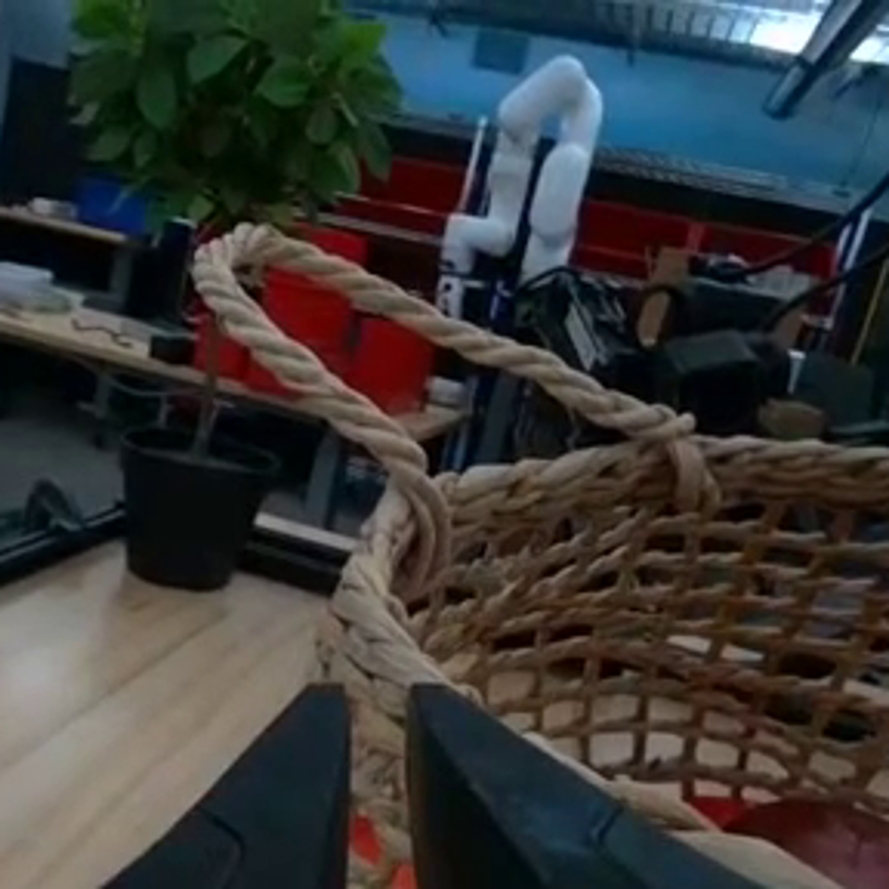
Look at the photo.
Input: Tell me the distance from the camera to the black pot at pixel column 192, row 495. (in m)
Output: 0.713 metres
Input: Find the true width of the black pot at pixel column 192, row 495. (in m)
Output: 0.097 metres
